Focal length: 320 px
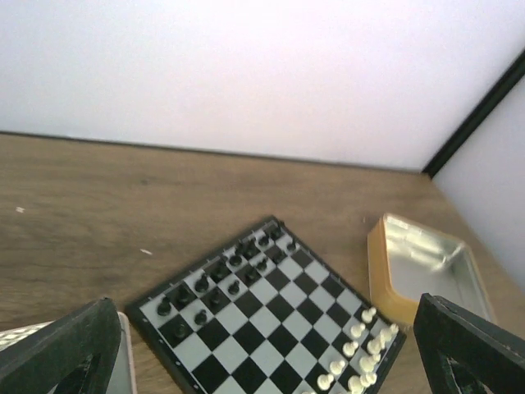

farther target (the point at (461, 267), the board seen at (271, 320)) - The point at (461, 267)
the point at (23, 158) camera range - 50.6 centimetres
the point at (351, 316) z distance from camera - 46.6 centimetres
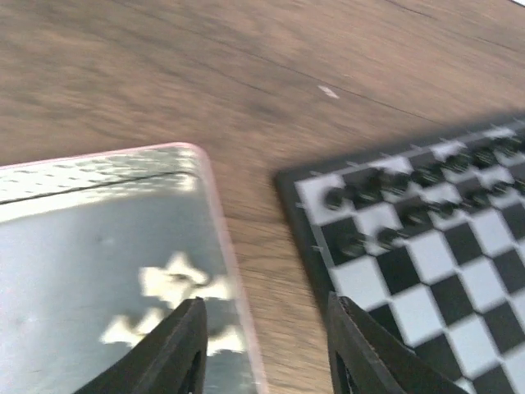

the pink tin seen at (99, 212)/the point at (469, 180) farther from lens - The point at (469, 180)
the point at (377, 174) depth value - 22.2 centimetres
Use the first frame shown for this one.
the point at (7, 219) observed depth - 42.8 centimetres
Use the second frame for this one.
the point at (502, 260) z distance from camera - 24.8 centimetres
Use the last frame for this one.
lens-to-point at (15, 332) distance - 17.7 centimetres
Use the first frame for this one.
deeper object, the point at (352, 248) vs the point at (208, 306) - The point at (352, 248)
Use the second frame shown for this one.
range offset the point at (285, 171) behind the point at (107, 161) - 5.1 centimetres
